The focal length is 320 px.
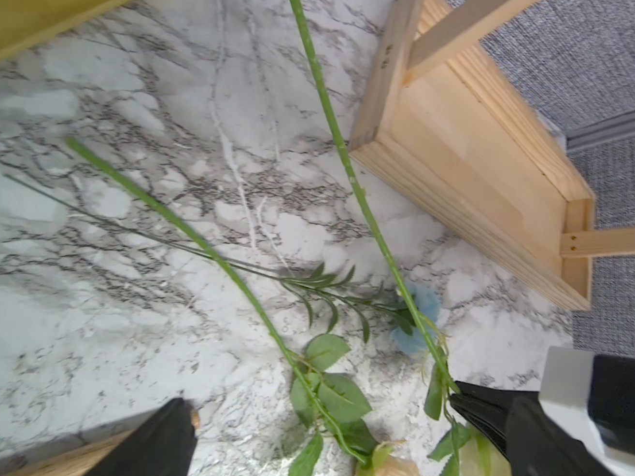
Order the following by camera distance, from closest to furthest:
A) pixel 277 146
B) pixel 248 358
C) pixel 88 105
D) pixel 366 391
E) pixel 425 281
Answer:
pixel 88 105, pixel 248 358, pixel 277 146, pixel 366 391, pixel 425 281

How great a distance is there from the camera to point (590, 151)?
69.6 centimetres

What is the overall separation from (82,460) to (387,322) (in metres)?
0.278

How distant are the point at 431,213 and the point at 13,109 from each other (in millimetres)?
398

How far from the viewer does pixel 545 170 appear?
58.1 centimetres

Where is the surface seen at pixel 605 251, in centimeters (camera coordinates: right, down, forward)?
(52.7, 2.4, 55.0)

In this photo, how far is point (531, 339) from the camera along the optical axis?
21.01 inches

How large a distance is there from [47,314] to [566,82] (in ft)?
2.607

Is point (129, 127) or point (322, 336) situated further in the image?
point (322, 336)

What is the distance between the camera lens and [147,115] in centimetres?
25.6

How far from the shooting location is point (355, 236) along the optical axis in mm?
355

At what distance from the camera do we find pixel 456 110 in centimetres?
46.1

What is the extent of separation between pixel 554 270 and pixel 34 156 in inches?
29.41

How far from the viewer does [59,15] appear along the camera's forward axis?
232 millimetres

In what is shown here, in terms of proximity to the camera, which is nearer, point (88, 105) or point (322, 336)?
point (88, 105)

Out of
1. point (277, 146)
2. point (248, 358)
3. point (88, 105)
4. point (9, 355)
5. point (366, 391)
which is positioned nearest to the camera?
point (9, 355)

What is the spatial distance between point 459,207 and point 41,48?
0.402m

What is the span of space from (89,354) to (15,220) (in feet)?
0.302

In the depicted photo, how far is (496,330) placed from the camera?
0.483 m

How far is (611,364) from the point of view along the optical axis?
0.128 meters

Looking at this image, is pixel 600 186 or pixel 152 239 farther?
pixel 600 186

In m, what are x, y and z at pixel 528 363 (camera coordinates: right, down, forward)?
(0.358, 0.199, 0.524)

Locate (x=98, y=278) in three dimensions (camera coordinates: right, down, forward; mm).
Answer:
(-150, 26, 238)
